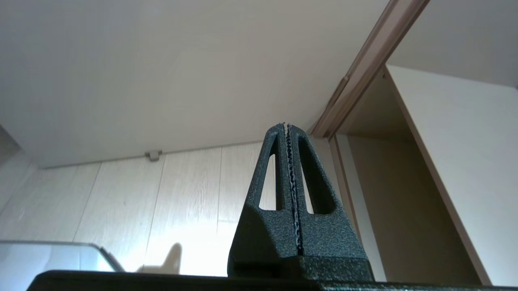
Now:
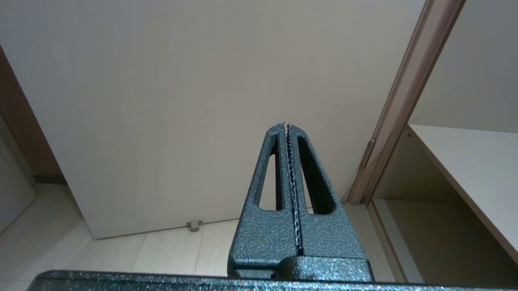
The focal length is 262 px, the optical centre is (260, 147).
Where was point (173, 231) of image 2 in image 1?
[130, 160]
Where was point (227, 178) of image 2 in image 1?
[187, 110]
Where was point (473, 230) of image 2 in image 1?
[418, 167]
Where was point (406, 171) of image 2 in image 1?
[372, 111]
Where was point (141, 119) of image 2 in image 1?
[74, 39]
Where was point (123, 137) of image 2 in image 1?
[53, 59]
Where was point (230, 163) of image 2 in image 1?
[190, 94]
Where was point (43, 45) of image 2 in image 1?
out of view
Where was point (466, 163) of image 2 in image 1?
[432, 113]
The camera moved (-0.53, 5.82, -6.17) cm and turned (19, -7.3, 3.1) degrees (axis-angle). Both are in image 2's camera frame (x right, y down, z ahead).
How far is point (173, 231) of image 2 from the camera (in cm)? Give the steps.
Match in image 1: (130, 160)
Lens distortion: small
Without the rotation = (130, 160) rotated by (-19, 7.3, -3.1) degrees = (165, 255)
Disparity in y = 255 - 231 = 24 px
Pixels from centre = 255 - 147 = 108 px
Depth = (focal length * move down - pixels from centre * move ahead) / disparity = (262 * 5.82 - 108 * (-6.17)) / 24 = (1524.84 - (-666.36)) / 24 = 2191.2 / 24 = 91.3 cm
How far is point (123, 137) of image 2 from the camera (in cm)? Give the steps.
Match in image 1: (53, 59)
Lens distortion: small
Without the rotation = (53, 59) rotated by (-19, 7.3, -3.1) degrees = (108, 161)
Disparity in y = 161 - 137 = 24 px
Pixels from centre = 161 - 147 = 14 px
Depth = (focal length * move down - pixels from centre * move ahead) / disparity = (262 * 5.82 - 14 * (-6.17)) / 24 = (1524.84 - (-86.38)) / 24 = 1611.22 / 24 = 67.1 cm
